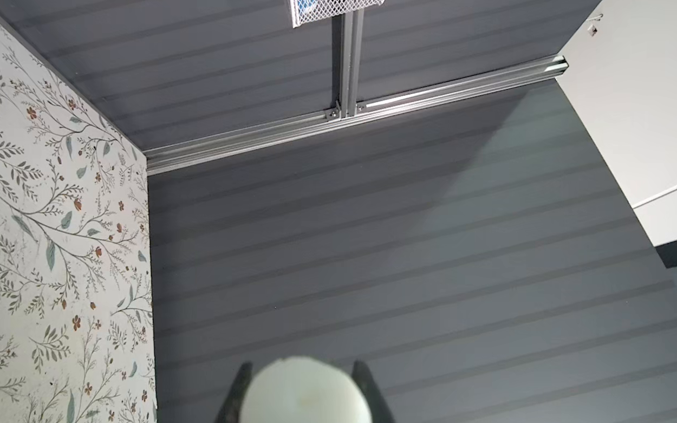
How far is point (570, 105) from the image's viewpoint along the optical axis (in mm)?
825

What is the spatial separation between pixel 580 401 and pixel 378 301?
1.135 feet

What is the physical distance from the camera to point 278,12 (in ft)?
1.719

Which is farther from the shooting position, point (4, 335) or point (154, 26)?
point (154, 26)

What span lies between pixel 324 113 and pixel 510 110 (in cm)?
40.6

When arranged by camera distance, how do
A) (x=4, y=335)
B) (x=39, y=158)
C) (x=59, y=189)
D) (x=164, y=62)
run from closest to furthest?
1. (x=4, y=335)
2. (x=39, y=158)
3. (x=59, y=189)
4. (x=164, y=62)

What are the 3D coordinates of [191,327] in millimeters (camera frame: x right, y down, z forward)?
(-282, 204, 691)

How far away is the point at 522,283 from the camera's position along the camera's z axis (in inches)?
28.28

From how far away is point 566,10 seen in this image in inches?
27.25

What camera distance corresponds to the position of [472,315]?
0.702 m

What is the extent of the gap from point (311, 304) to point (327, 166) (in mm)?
268

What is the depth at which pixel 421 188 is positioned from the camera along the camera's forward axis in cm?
77.1

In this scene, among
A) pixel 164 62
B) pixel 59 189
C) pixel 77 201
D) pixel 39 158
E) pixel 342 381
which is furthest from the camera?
pixel 164 62

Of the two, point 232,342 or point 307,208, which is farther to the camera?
point 307,208

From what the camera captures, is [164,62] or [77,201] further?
[164,62]

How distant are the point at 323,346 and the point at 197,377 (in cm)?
23.4

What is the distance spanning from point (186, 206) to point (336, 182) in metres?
0.327

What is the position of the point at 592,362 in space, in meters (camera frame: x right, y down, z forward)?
(0.418, 0.231, 0.682)

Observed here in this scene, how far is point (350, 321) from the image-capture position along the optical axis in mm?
696

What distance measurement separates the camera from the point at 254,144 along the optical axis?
788 mm

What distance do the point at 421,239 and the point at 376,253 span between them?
0.299 feet

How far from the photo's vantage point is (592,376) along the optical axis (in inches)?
26.64

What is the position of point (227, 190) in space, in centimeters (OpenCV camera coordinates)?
(-24.3, -4.4, 76.9)
